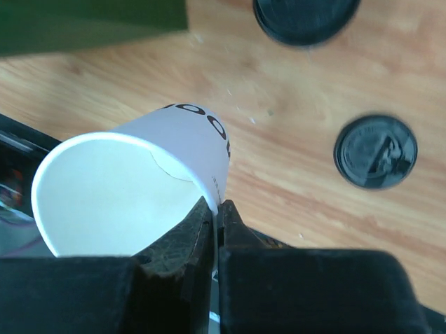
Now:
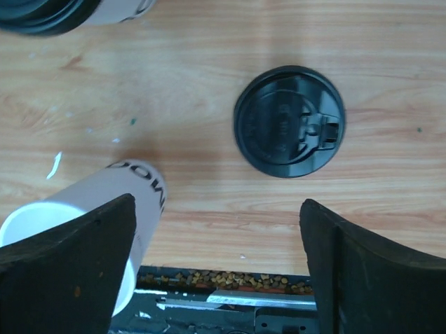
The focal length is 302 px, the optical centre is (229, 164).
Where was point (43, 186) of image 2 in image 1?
hidden
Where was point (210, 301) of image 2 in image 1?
hidden
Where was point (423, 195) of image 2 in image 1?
out of view
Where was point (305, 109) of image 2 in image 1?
[391, 146]
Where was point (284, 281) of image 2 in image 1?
hidden
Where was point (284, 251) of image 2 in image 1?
[333, 242]
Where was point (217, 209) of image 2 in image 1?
[299, 193]
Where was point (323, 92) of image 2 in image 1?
[408, 139]
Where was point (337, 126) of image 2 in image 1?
[409, 164]
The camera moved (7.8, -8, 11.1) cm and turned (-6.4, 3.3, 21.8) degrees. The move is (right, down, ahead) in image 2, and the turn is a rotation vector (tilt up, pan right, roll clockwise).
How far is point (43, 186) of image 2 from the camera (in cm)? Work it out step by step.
In image 1: hidden, so can't triangulate
Depth by eye ≈ 29.6 cm
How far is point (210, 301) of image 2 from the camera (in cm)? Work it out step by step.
In image 1: hidden, so can't triangulate
Depth by eye ≈ 32.7 cm
